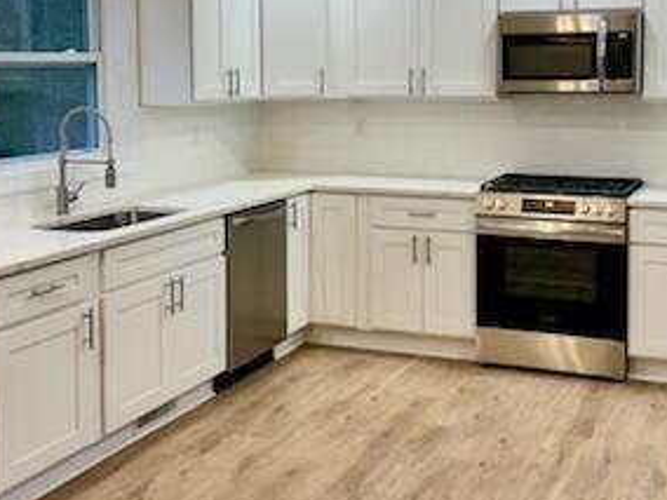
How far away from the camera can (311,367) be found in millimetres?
5255

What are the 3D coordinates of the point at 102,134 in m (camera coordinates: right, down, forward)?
(-1.10, -0.56, 4.81)

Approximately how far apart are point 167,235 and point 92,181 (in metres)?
0.67

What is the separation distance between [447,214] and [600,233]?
806 mm

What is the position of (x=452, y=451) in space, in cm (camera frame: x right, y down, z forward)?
(48, 81, 413)

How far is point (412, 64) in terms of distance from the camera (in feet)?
17.7

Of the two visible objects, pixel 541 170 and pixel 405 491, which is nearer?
pixel 405 491

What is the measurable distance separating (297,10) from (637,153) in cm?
202

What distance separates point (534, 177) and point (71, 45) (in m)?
2.47

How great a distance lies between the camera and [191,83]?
4877mm

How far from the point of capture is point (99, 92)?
478 cm

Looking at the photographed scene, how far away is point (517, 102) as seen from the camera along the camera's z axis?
5.45 m

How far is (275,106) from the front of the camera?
238 inches

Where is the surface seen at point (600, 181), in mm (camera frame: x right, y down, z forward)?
(1389, -355, 5122)

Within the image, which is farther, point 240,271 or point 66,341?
point 240,271

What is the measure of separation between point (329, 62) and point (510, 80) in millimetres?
1075

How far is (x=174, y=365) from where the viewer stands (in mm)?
4366

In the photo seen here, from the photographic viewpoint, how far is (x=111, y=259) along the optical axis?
3906 millimetres

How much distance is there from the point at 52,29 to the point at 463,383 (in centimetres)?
256

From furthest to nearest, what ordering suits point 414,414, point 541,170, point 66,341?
point 541,170, point 414,414, point 66,341

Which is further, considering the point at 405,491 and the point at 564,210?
the point at 564,210

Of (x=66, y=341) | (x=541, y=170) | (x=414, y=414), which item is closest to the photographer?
(x=66, y=341)

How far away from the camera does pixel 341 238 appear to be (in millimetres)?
5401
